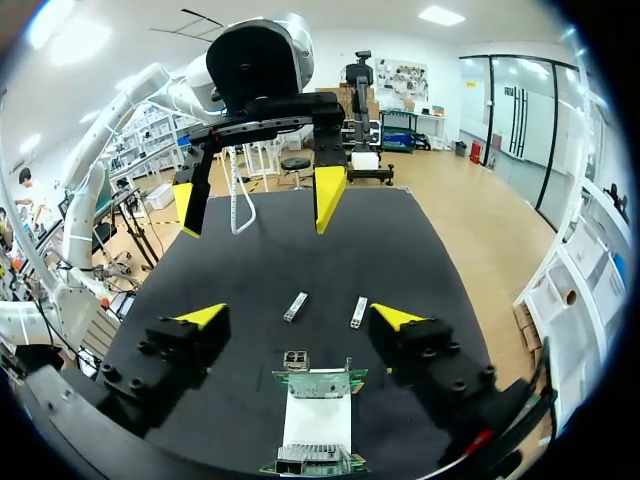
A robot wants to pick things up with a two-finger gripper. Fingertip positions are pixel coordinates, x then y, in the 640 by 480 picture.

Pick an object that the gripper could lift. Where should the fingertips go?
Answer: [[265, 377], [377, 378]]

